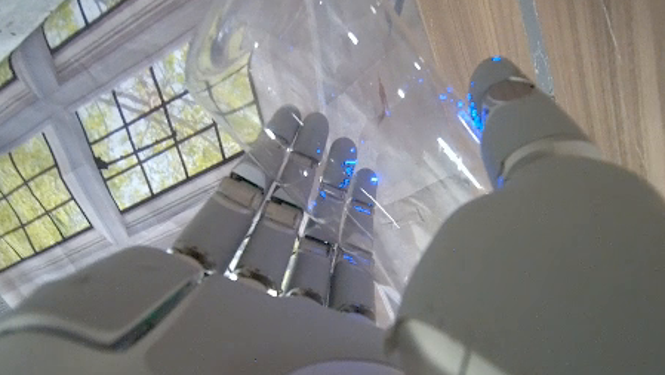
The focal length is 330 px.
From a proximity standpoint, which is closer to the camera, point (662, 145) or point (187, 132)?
point (662, 145)

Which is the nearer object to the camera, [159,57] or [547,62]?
[547,62]

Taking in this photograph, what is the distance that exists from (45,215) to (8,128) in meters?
0.142

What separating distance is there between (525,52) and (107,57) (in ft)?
1.818

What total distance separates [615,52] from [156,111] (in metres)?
0.544

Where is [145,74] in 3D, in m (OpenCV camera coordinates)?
(-0.280, -0.154, 0.512)

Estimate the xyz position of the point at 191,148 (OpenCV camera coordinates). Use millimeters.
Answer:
(-221, -54, 527)

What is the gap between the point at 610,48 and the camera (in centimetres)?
17.5

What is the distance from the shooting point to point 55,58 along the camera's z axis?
20.68 inches

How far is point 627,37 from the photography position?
164 mm

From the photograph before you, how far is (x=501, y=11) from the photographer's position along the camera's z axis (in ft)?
0.868

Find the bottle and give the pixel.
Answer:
(298, 28)

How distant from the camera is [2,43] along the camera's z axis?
0.691 metres

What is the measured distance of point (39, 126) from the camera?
549 mm

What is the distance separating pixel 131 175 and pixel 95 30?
20.0cm

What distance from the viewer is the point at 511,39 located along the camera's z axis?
10.38 inches

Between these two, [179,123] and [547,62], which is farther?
[179,123]

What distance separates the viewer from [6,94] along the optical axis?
0.553 m
